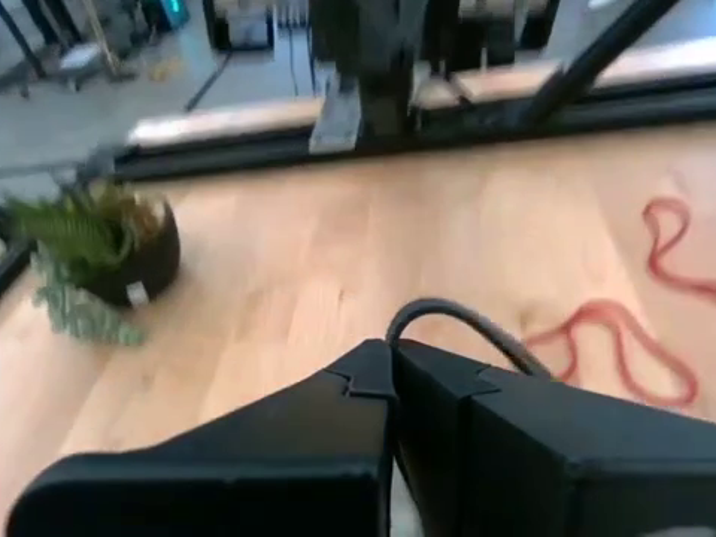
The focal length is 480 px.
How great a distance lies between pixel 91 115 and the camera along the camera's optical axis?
3168mm

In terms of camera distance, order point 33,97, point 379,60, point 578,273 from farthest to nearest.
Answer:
point 33,97 > point 578,273 > point 379,60

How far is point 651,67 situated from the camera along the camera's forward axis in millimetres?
508

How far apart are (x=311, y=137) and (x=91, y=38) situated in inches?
165.25

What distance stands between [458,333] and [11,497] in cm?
30.5

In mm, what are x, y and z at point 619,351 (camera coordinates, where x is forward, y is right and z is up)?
(293, 156, -49)

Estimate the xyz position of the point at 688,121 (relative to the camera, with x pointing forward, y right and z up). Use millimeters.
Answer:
(445, 297, 132)

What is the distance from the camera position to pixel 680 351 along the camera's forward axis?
28.5 cm

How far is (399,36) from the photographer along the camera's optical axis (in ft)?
0.679

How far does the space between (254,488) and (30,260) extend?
55.6cm

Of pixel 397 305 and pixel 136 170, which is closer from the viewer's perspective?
pixel 397 305

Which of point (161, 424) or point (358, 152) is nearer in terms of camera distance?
point (161, 424)

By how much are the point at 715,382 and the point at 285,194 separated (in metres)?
0.371

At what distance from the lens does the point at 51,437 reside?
1.045 ft

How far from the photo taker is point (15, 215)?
311 mm

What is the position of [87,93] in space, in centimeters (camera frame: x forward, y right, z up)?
(351.9, -202.1, 130.9)

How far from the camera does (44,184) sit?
257.7 centimetres

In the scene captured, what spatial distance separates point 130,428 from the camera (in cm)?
31.3

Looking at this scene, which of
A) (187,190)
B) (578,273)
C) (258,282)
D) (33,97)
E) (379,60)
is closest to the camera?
(379,60)

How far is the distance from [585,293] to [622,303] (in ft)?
0.075

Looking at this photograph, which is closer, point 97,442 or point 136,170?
point 97,442

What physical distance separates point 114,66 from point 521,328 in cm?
421.7

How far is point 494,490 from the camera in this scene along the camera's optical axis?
62mm
